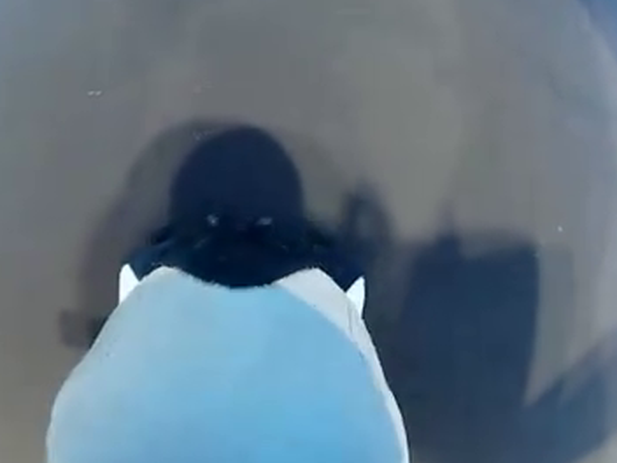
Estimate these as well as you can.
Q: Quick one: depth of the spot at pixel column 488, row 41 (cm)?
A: 16 cm
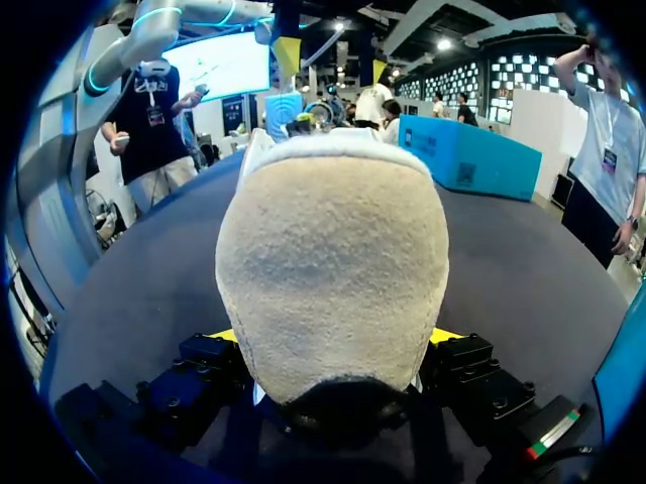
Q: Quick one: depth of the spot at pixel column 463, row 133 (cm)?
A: 30 cm
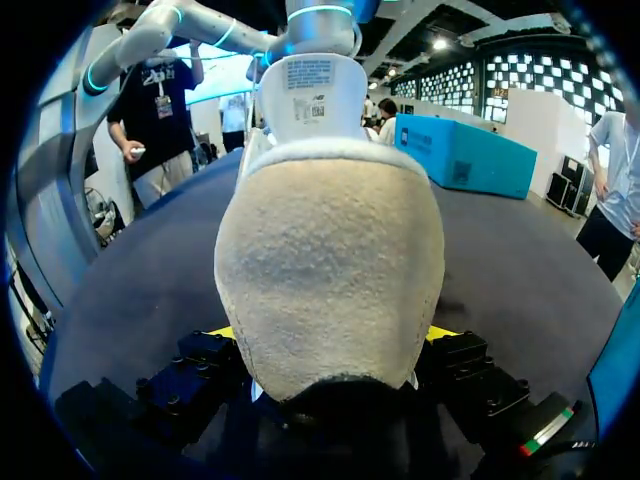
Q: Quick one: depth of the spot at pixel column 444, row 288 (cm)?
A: 16 cm
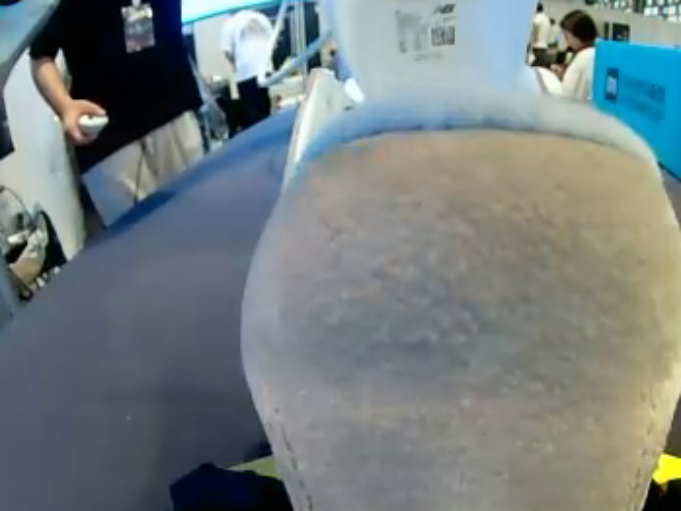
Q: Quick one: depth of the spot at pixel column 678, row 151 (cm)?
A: 31 cm
